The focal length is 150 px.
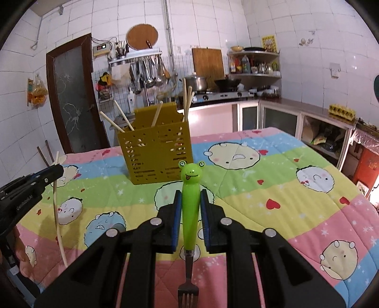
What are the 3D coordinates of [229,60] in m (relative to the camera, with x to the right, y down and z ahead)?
(0.568, -1.350, 1.711)

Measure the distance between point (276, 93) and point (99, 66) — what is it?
2.21 m

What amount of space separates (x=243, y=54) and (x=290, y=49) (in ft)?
2.24

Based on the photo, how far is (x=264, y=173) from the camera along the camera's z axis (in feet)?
0.96

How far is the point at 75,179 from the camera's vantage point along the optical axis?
367 mm

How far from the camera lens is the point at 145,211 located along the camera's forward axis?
250mm

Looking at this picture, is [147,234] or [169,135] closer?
[147,234]

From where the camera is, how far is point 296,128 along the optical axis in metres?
1.10

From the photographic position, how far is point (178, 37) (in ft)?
4.46

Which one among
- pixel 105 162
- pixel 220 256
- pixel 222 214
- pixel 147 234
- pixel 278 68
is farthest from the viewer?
pixel 278 68

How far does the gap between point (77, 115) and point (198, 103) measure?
1.41m

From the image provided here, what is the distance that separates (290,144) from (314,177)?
0.17 meters

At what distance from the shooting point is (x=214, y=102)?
1310 mm

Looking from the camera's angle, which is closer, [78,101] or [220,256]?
[220,256]

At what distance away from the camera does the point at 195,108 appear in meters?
1.20

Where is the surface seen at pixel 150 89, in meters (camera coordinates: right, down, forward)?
(-0.448, -0.734, 1.477)

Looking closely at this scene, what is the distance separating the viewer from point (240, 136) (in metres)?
0.49
